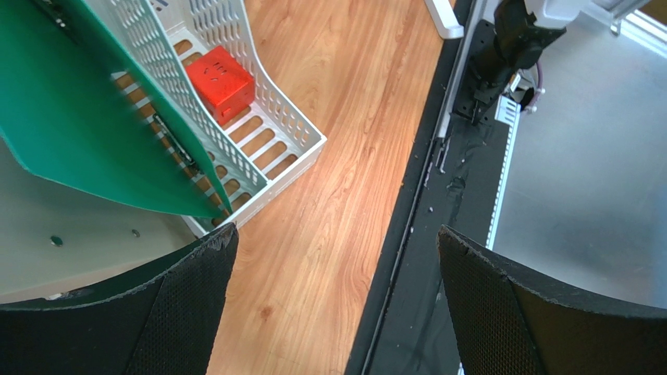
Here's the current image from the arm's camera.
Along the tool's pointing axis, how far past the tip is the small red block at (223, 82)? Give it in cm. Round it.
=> 27
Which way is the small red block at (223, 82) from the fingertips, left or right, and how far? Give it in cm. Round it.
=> 14 to the left
